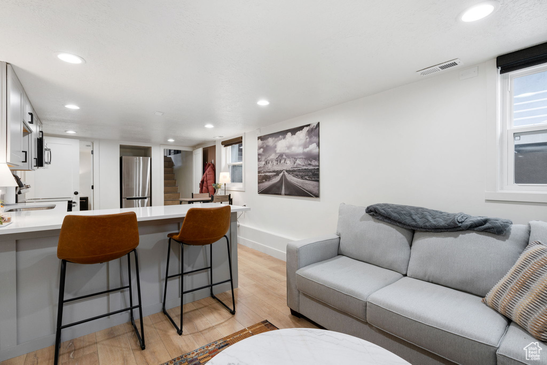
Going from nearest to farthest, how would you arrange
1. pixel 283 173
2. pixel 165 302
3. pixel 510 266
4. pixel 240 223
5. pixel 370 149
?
pixel 510 266
pixel 165 302
pixel 370 149
pixel 283 173
pixel 240 223

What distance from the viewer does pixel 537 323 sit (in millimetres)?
1245

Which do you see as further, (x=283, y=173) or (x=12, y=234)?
(x=283, y=173)

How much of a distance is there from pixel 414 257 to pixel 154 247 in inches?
91.9

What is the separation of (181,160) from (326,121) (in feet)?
18.8

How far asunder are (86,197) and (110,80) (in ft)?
16.7

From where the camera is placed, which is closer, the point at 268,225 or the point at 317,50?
the point at 317,50

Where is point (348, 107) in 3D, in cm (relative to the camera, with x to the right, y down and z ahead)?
(97, -96, 323)

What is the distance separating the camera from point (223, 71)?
2.31 m

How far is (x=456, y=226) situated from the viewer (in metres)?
1.93

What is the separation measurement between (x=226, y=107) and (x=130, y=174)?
4222 millimetres

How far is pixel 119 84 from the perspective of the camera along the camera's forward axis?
2.58m

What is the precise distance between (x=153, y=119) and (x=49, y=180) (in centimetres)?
268

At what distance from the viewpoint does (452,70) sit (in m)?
2.31

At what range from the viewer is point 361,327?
71.0 inches

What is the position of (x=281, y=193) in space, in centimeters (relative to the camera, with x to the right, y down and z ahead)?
(14, 19, 423)

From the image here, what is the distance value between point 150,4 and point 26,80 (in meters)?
1.96

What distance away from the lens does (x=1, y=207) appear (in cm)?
187

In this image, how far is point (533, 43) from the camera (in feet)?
6.12

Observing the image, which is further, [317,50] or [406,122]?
[406,122]

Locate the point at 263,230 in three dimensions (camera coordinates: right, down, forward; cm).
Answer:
(-18, 89, 466)

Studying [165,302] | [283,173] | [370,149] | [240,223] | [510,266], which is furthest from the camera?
[240,223]

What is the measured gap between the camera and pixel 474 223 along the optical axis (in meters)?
1.85
